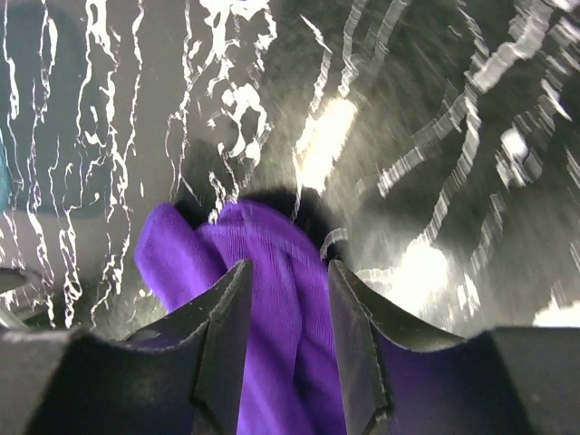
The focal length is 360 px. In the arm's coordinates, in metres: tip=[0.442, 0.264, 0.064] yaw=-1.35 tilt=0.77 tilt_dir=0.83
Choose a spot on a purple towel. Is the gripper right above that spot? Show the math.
Purple towel: at (291, 389)
Spot straight below the gripper: (339, 233)
Offset right in the picture ≈ -0.017 m
Offset up in the picture ≈ -0.090 m
Picture right, in the arm's axes = (cos(yaw), sin(yaw)) = (cos(-1.35), sin(-1.35)) = (0.219, -0.976)
Picture up, in the arm's axes = (-sin(yaw), cos(yaw)) = (0.976, 0.219)
Move = offset right × picture right + offset up × picture up = -0.017 × (0.219, -0.976) + (-0.090) × (0.976, 0.219) = (-0.092, -0.003) m
Goal = tip + move = (0.442, 0.264) + (-0.092, -0.003) = (0.350, 0.261) m
Distance to move = √((-0.092)² + (-0.003)²) = 0.092 m
Lined up (within 0.02 m)? 0.092 ≥ 0.02, so no
